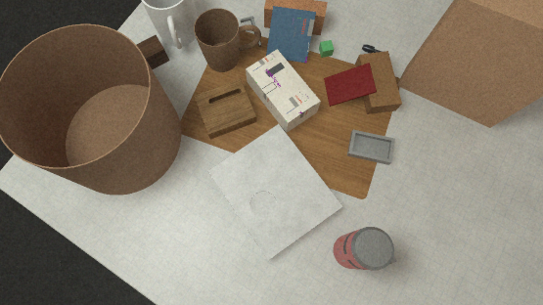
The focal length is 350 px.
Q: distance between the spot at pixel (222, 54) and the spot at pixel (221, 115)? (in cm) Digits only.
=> 11
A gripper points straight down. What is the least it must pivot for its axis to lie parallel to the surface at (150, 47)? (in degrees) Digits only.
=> 90
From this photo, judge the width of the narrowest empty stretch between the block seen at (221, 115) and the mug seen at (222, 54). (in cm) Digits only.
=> 3
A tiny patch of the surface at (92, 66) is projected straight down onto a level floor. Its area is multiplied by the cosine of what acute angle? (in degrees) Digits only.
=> 90
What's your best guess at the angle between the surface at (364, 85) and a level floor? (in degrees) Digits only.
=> 26
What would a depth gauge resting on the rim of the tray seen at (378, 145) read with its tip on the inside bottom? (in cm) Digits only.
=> 1
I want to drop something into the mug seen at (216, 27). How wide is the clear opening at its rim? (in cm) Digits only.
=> 7
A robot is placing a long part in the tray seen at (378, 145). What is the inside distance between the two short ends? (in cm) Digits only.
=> 6
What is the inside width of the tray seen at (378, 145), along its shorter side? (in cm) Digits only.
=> 3
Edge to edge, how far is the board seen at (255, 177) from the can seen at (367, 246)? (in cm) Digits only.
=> 3
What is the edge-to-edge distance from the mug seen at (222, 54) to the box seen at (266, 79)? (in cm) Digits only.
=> 3
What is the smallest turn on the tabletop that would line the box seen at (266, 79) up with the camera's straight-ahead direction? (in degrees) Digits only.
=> 38
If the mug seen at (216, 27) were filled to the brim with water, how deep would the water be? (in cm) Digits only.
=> 9
